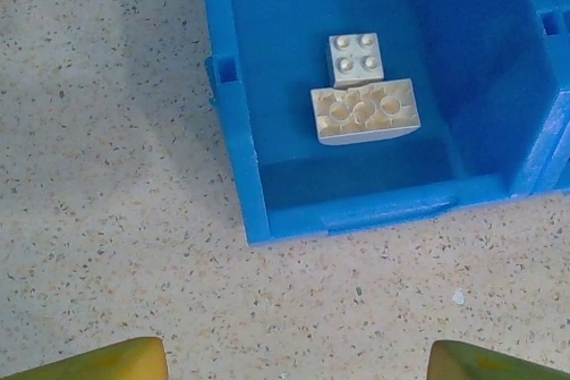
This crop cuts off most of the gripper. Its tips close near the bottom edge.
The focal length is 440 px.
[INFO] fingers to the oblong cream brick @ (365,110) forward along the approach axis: 20.2 cm
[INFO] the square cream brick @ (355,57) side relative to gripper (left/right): Right
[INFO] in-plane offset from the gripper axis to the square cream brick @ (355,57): 3.6 cm to the right, 2.7 cm up
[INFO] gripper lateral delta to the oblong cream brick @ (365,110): 4.2 cm to the right
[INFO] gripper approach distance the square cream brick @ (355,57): 22.6 cm
